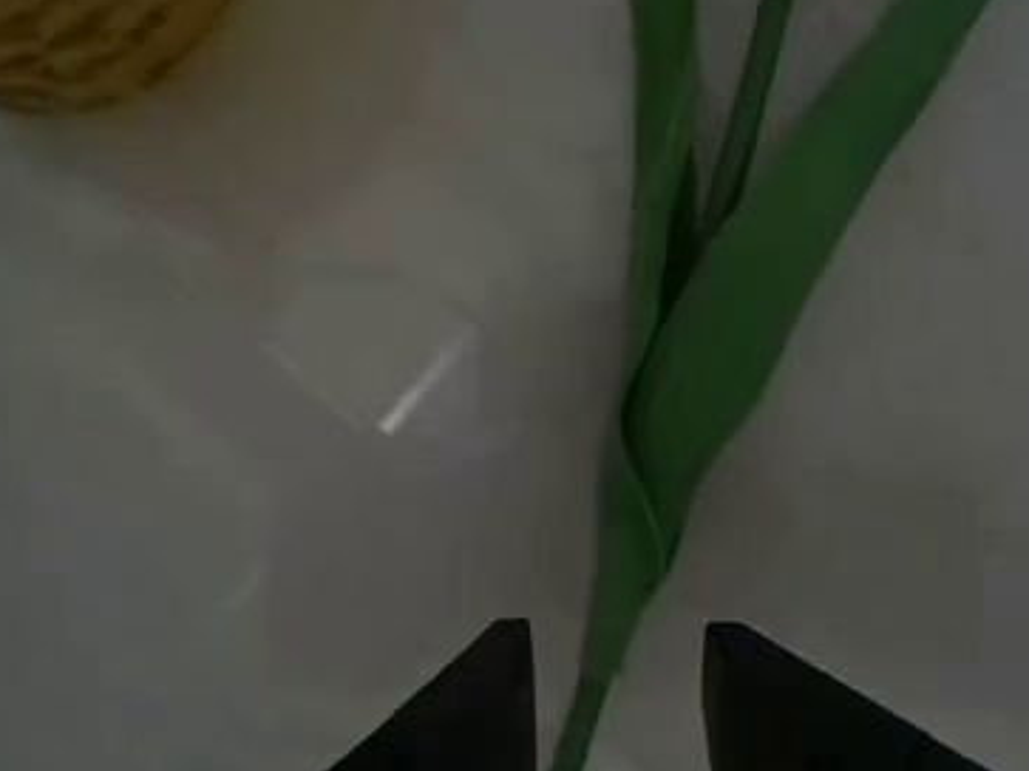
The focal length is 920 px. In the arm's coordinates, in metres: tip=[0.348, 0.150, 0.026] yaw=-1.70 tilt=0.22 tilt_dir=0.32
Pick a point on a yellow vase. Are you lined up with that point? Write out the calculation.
Yellow vase: pixel (49, 49)
Where the gripper would land: (628, 590)
Offset right in the image ≈ -0.072 m
Offset up in the image ≈ 0.072 m
Image right, in the arm's axes = (cos(yaw), sin(yaw)) = (cos(-1.70), sin(-1.70)) = (-0.129, -0.992)
Image up, in the arm's axes = (-sin(yaw), cos(yaw)) = (0.992, -0.129)
Move = offset right * image right + offset up * image up = -0.072 * (-0.129, -0.992) + 0.072 * (0.992, -0.129) = (0.081, 0.062) m
Target = tip + move = (0.348, 0.150) + (0.081, 0.062) = (0.429, 0.212) m
Distance to move = sqrt(0.081^2 + 0.062^2) = 0.102 m
Lined up (within 0.02 m)? 0.102 >= 0.02, so no
